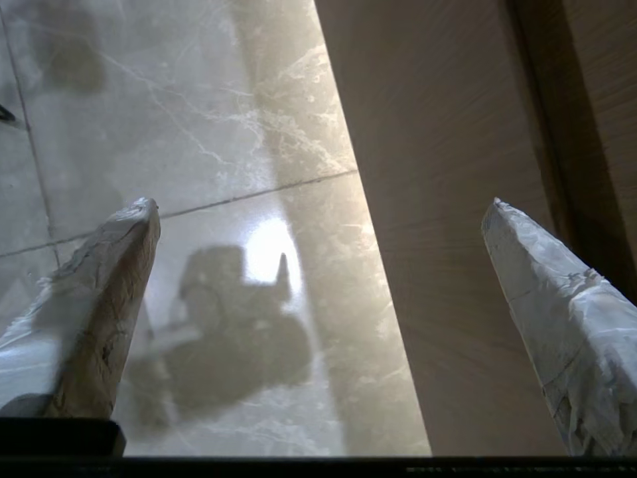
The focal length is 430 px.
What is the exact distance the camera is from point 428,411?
401 millimetres

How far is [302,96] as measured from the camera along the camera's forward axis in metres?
0.651

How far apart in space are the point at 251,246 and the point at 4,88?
1.417ft

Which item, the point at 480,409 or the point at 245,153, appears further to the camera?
the point at 245,153

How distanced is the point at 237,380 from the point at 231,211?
0.817 feet

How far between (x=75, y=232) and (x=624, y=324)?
2.168 feet

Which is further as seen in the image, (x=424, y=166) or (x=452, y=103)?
(x=424, y=166)

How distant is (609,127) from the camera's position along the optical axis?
0.139 meters

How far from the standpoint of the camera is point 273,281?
63.2cm

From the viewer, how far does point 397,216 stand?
35.3 centimetres

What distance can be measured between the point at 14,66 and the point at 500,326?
72.0cm

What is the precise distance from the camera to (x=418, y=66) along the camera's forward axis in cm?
25.0

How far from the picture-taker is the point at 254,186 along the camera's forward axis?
2.082ft

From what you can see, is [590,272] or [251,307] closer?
[590,272]

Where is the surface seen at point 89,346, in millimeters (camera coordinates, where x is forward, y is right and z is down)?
(75, -42, 20)

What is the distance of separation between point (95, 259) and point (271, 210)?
0.550 meters

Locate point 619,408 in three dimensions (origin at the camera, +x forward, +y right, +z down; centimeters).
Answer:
(6.9, 4.7, 2.6)

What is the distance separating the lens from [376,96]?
32.7 centimetres

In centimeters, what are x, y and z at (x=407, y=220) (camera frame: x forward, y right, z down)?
(33.2, 6.7, -1.4)

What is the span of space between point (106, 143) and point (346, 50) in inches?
16.22

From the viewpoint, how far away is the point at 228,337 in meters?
0.618

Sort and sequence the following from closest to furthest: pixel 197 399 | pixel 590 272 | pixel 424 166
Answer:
pixel 590 272 < pixel 424 166 < pixel 197 399

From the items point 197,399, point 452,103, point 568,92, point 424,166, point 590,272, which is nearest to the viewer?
point 590,272
